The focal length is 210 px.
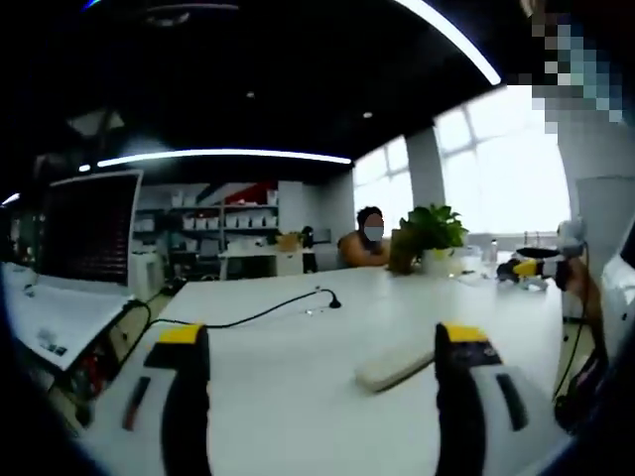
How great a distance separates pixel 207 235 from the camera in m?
4.358

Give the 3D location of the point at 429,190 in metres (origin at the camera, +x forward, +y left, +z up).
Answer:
(2.810, -1.597, 0.678)

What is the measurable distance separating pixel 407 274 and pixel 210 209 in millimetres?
4747

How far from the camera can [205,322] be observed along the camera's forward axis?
0.451m

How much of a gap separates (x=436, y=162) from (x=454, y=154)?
0.350m

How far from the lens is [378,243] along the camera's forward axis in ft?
4.984

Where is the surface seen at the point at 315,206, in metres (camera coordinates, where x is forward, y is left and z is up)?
(5.689, 0.234, 0.796)

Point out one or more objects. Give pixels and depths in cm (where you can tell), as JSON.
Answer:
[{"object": "laptop", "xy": [89, 229]}, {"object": "black cable", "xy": [259, 315]}, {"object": "white table", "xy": [298, 397], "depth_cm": 21.8}]

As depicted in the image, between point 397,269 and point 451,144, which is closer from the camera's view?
point 397,269

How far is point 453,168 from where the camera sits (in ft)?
7.854

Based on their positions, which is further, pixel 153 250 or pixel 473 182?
pixel 153 250

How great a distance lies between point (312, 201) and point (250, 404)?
559.7 centimetres

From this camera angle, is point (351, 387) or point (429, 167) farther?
point (429, 167)

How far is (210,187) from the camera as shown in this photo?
454.6 cm

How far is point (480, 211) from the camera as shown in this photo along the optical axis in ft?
6.825

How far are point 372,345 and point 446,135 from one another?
3160 millimetres

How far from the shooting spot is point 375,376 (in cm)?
23.0

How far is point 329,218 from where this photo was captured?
217.68 inches
